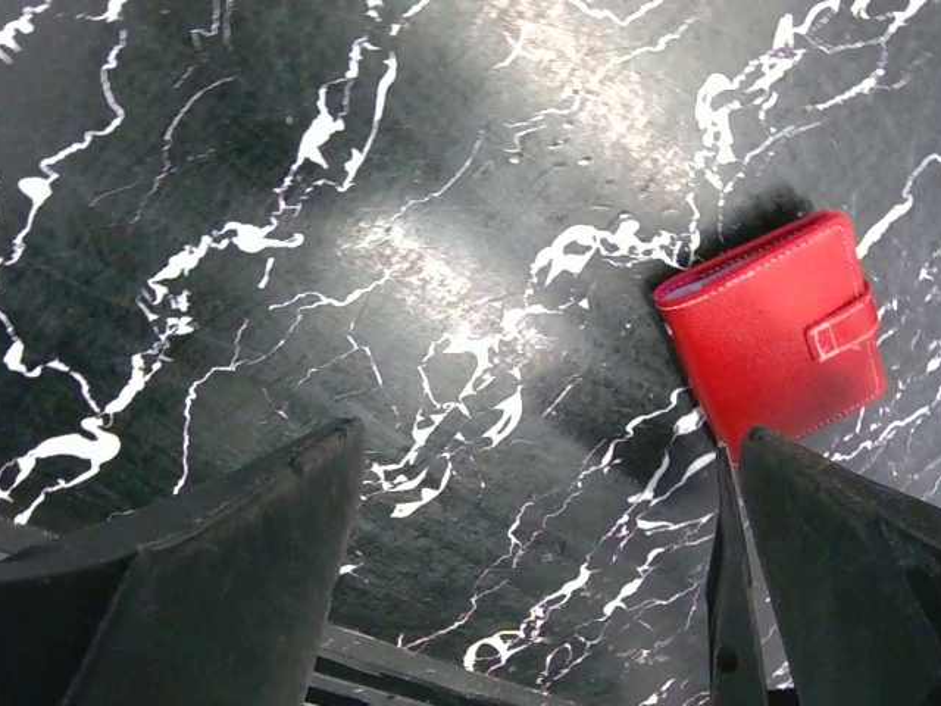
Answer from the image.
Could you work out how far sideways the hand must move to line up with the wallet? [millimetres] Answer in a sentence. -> Centering the tool tip on the wallet calls for a sideways translation of 81 mm right.
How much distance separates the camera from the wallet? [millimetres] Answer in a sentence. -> The wallet appears at a camera distance of 242 mm.
